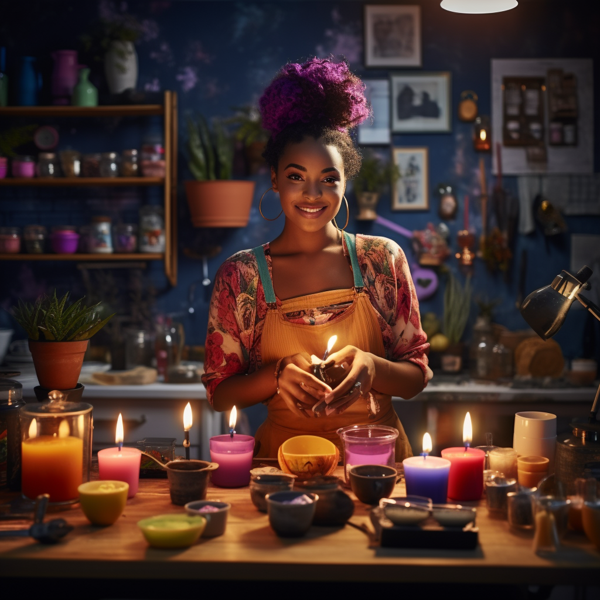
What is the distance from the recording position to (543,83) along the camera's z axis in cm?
409

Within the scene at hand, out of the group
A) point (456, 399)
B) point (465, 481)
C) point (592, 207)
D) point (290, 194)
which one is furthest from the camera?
point (592, 207)

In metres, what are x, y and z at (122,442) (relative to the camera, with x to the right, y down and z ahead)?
(-0.39, 0.31, 1.53)

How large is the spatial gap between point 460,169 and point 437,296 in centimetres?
77

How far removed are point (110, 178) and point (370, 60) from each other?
5.45ft

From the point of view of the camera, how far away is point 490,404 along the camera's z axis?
3.47 m

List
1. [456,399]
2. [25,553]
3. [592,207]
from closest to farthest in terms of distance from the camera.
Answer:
[25,553] → [456,399] → [592,207]

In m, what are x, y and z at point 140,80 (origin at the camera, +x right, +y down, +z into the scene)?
(-0.95, -1.31, 4.12)

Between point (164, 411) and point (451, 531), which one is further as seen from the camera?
point (164, 411)

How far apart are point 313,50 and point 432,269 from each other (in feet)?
4.83

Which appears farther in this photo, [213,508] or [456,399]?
[456,399]

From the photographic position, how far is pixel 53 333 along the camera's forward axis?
1622 millimetres

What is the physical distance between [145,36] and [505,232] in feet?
7.97

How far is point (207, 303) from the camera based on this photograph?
4.22m

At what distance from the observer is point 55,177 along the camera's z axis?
396 centimetres

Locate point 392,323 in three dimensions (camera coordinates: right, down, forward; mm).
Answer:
(288, 72, 2152)

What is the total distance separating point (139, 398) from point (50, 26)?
2290 mm

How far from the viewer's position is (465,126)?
13.5 ft

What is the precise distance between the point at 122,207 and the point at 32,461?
301 cm

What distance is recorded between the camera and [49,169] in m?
3.93

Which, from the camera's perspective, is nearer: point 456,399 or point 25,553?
point 25,553

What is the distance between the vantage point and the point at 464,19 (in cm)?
406

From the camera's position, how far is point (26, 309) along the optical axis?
1688mm
